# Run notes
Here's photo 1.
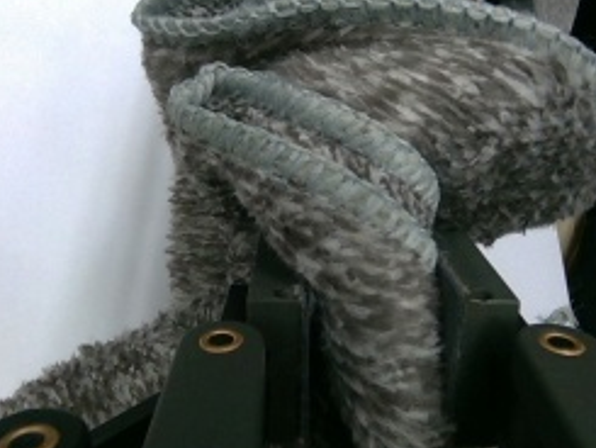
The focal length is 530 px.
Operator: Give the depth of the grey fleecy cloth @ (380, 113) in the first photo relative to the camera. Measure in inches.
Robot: 3.4 in
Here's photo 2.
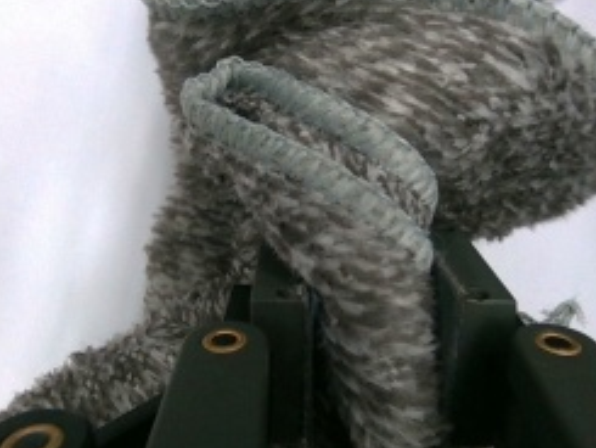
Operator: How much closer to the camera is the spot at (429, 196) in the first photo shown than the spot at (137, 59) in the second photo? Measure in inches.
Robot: 5.1 in
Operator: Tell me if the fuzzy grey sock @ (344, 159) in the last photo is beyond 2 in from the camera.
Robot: yes
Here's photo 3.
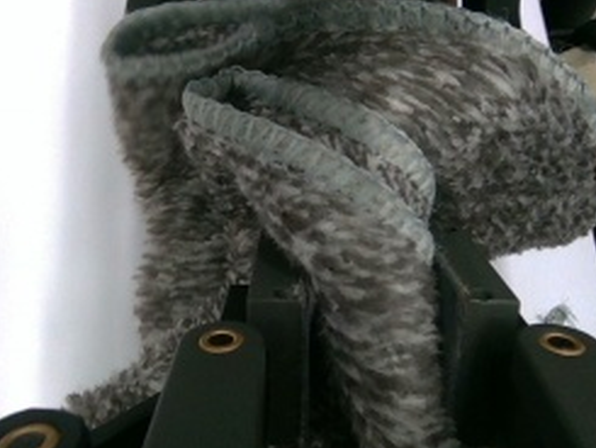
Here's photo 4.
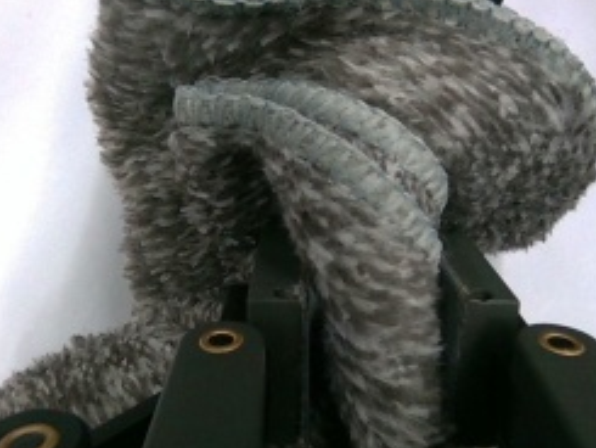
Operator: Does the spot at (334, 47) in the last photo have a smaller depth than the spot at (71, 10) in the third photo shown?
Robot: yes
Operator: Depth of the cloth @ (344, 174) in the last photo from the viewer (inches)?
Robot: 3.0 in
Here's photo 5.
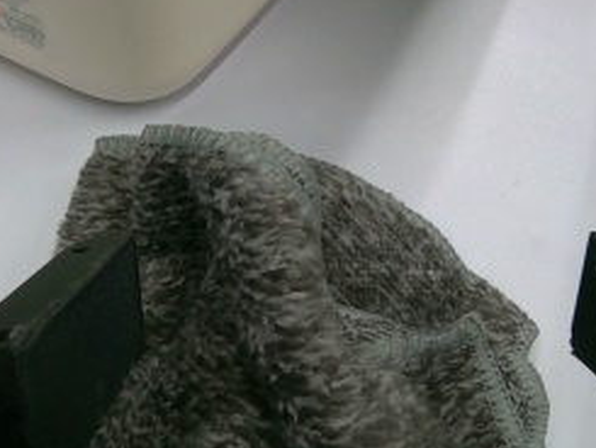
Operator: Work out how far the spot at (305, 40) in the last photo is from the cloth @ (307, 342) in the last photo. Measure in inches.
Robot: 6.6 in
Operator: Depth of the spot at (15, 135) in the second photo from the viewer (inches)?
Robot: 8.1 in
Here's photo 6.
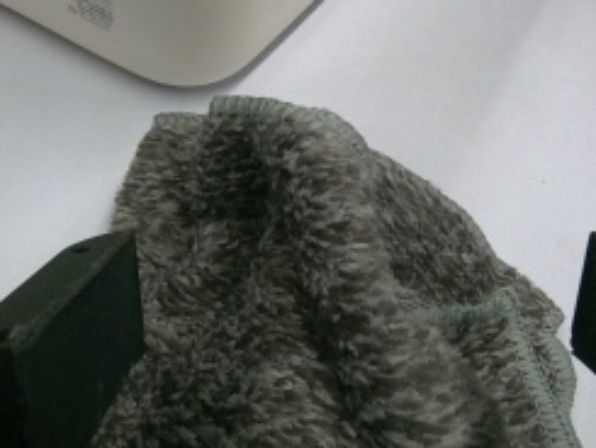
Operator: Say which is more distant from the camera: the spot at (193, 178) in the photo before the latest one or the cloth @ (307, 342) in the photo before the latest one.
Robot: the spot at (193, 178) in the photo before the latest one
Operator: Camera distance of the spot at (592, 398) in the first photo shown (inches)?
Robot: 2.4 in
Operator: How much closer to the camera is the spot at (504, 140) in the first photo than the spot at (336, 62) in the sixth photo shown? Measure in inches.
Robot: 5.7 in
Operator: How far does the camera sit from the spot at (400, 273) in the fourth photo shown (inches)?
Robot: 3.0 in
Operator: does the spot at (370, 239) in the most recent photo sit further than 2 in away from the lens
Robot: yes
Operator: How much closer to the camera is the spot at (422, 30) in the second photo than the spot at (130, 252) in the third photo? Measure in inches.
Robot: 4.0 in
